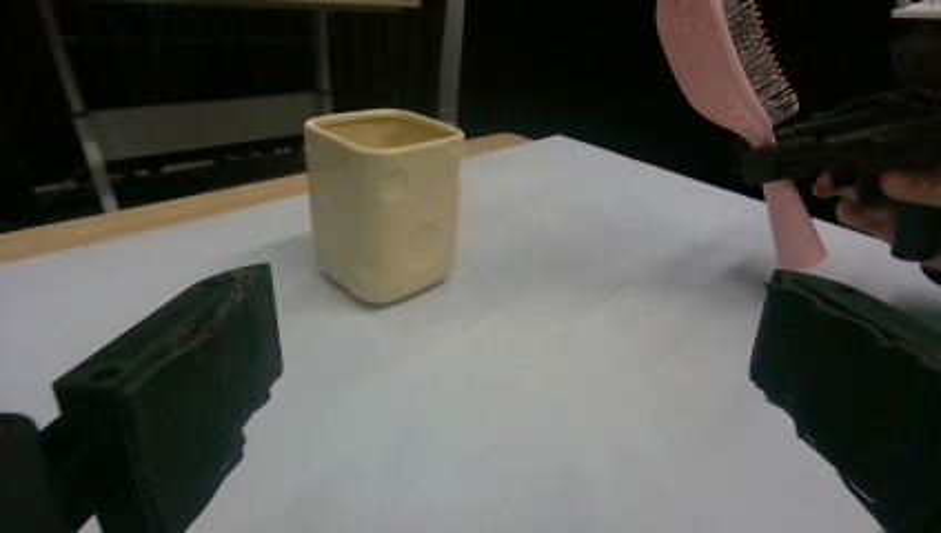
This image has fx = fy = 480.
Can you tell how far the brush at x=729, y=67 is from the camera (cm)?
Its depth is about 27.9 centimeters.
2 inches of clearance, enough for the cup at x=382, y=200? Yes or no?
no
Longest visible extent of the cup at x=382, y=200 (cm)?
It measures roughly 13.9 centimeters.
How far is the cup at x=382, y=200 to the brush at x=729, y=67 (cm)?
They're about 21.6 centimeters apart.
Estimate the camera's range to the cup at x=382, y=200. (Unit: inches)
Roughly 11.0 inches from the viewpoint.
